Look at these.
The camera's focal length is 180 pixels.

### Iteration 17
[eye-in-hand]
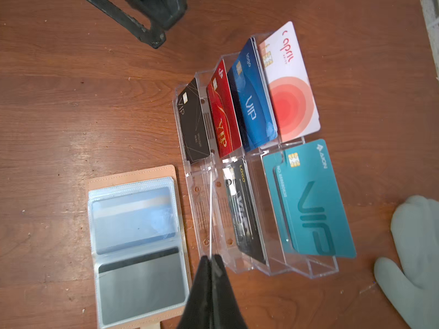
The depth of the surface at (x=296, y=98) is 16.1 cm.

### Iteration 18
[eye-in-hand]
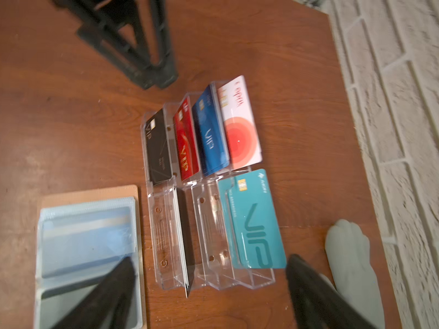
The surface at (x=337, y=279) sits 30.8 cm from the camera.

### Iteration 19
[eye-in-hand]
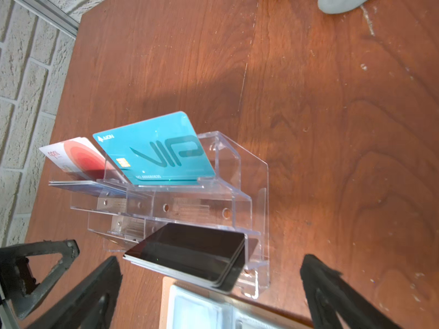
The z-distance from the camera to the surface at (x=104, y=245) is 27.8 cm.

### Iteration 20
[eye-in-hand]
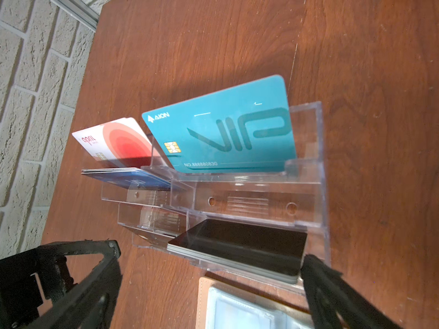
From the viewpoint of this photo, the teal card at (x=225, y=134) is 10.0 cm away.
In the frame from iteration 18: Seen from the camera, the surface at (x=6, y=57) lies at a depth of 22.6 cm.
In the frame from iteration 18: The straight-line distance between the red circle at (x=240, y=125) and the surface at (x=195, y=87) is 15.4 cm.

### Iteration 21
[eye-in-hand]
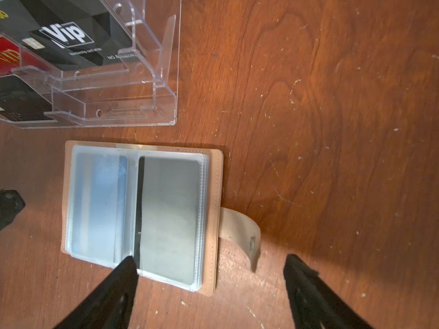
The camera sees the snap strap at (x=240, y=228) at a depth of 14.0 cm.
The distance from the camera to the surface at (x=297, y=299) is 9.0 cm.
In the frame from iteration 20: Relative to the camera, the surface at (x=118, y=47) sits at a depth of 38.6 cm.
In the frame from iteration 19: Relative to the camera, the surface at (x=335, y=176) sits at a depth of 15.2 cm.
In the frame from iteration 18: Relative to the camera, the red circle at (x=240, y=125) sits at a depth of 20.2 cm.
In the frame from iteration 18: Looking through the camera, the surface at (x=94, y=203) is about 21.5 cm away.
